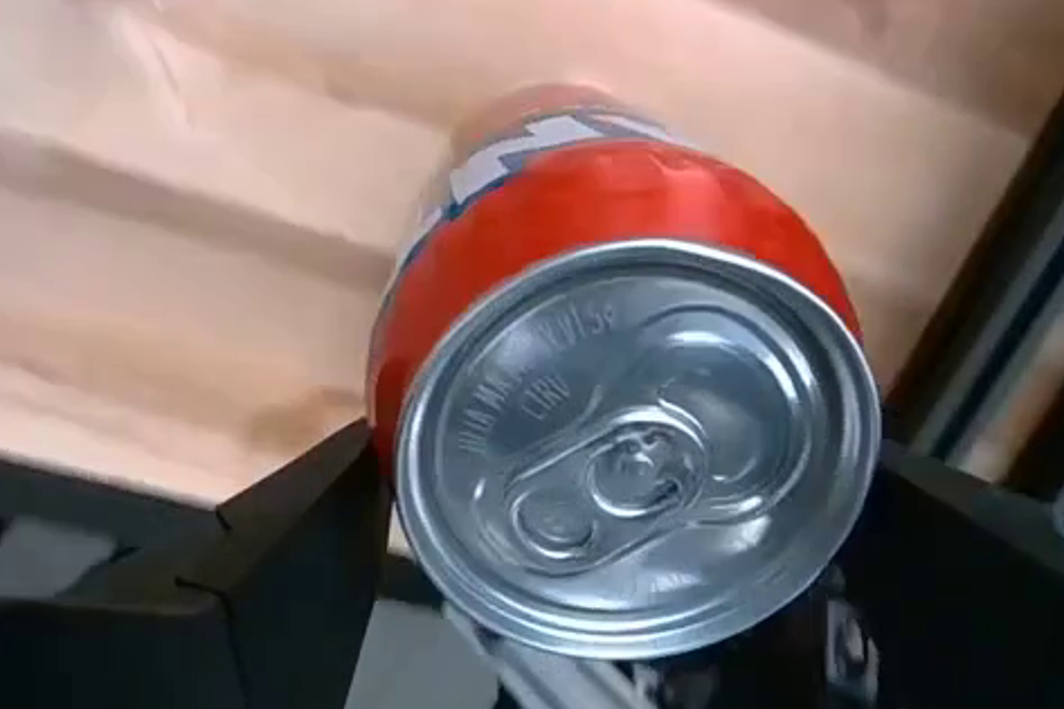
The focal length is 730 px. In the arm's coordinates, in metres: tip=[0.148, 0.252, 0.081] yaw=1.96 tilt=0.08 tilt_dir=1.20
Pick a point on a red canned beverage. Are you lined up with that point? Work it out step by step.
Red canned beverage: at (633, 424)
Where the gripper would land: (623, 445)
Gap right in the image ≈ -0.003 m
Gap up in the image ≈ 0.016 m
Image right, in the arm's axes = (cos(yaw), sin(yaw)) = (cos(1.96), sin(1.96)) = (-0.379, 0.925)
Image up, in the arm's axes = (-sin(yaw), cos(yaw)) = (-0.925, -0.379)
Move = gap right · image right + gap up · image up = -0.003 · (-0.379, 0.925) + 0.016 · (-0.925, -0.379) = (-0.014, -0.009) m
Goal = tip + move = (0.148, 0.252) + (-0.014, -0.009) = (0.134, 0.243) m
Length of the move = √((-0.014)² + (-0.009)²) = 0.017 m
Lined up (within 0.02 m)? 0.017 < 0.02, so yes
